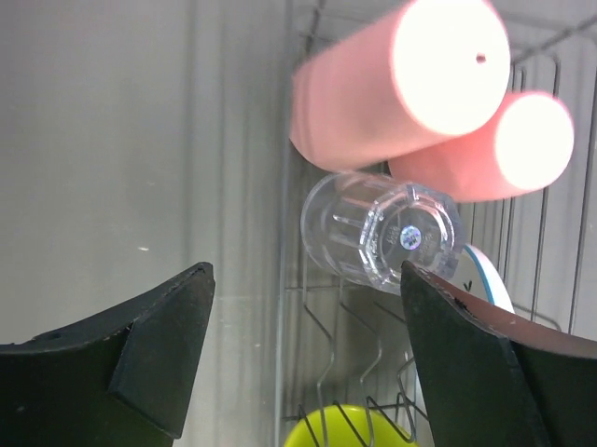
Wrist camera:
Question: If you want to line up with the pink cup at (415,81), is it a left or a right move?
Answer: Should be right.

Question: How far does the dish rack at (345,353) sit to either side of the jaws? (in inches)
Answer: Probably 1.4 inches right.

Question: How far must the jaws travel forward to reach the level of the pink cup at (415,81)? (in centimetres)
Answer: Roughly 6.1 centimetres ahead of the tips.

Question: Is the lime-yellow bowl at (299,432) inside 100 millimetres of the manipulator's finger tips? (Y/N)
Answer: N

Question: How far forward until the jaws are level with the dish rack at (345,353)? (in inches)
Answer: Looks like 1.5 inches.

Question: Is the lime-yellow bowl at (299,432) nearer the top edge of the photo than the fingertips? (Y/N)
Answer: N.

